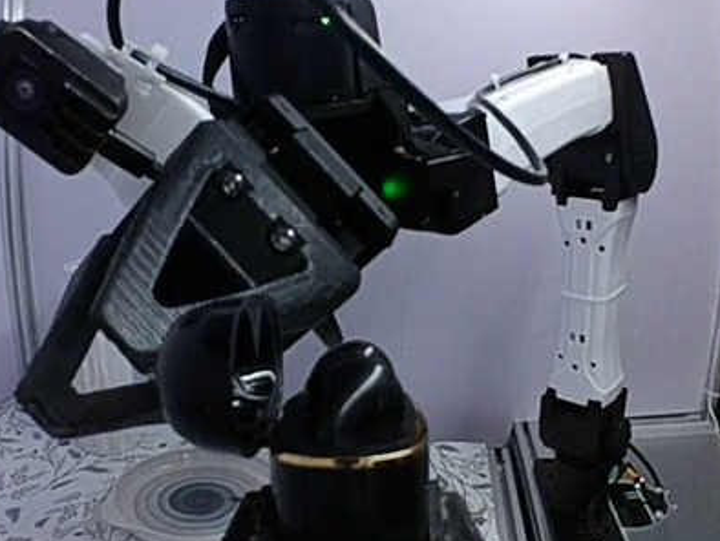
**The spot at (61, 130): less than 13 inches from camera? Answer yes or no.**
yes

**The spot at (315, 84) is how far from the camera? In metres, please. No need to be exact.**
around 0.25 metres

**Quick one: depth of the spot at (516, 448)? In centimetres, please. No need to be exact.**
around 78 centimetres

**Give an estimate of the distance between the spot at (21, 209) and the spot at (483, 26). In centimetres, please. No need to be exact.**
around 71 centimetres

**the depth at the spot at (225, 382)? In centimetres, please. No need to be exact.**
around 8 centimetres

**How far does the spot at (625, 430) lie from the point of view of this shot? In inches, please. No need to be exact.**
around 22 inches

